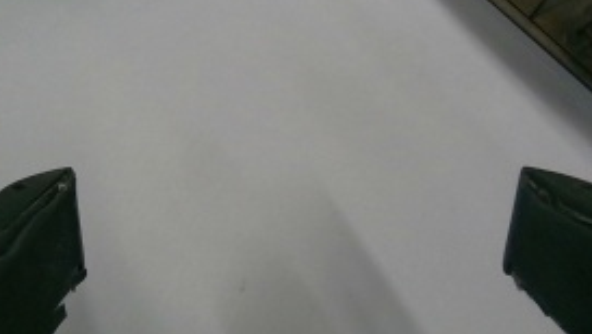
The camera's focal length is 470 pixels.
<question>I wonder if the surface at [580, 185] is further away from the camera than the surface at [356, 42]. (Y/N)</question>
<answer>N</answer>
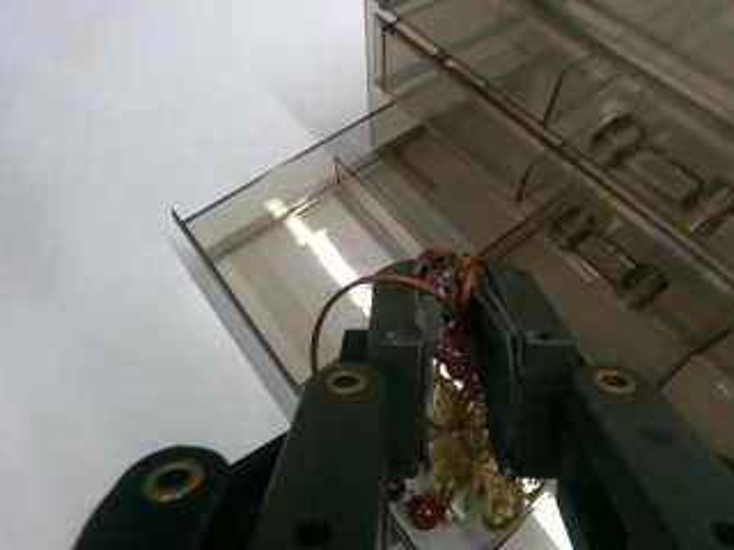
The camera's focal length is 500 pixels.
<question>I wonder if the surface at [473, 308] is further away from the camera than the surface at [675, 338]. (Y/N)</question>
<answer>N</answer>
